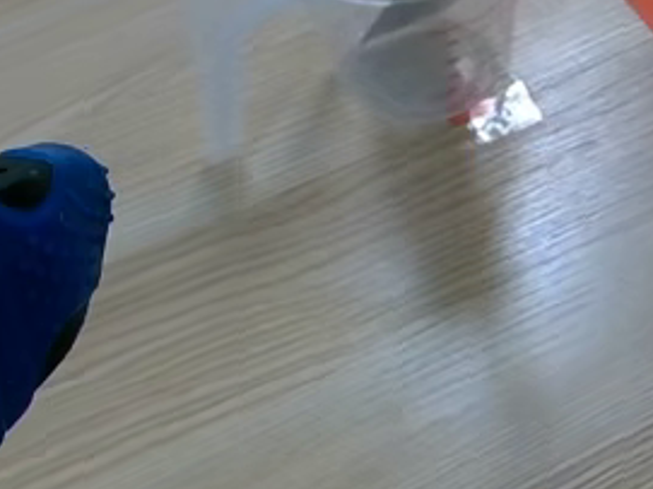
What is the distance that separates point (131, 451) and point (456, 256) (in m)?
0.14

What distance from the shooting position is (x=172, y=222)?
0.38m

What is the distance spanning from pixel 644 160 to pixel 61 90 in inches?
9.90

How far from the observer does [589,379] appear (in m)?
0.32

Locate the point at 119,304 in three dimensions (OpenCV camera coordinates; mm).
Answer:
(-77, 22, 365)

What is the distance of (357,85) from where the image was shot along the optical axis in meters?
0.38

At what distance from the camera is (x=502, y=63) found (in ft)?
1.22

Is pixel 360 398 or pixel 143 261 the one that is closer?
pixel 360 398

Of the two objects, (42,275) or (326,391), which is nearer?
(42,275)

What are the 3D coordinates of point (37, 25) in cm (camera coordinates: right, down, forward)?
(-13.4, -10.3, 44.9)

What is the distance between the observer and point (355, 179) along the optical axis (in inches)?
14.94

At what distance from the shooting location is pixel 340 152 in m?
0.39

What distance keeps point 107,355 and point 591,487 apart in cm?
17.7

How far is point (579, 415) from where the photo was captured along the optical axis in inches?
12.48

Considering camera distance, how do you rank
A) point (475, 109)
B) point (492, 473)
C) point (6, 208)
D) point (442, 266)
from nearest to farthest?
point (6, 208) → point (492, 473) → point (442, 266) → point (475, 109)

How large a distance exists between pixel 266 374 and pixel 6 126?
171mm

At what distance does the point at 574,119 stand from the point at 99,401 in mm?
213

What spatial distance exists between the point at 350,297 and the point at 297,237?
3.4 centimetres

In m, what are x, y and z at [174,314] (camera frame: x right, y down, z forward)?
(-0.056, 0.026, 0.360)

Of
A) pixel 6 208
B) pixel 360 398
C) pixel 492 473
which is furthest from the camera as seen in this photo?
pixel 360 398

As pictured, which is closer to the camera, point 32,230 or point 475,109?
point 32,230

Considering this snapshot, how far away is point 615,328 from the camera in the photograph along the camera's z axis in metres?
0.33

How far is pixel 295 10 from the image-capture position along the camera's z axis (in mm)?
431
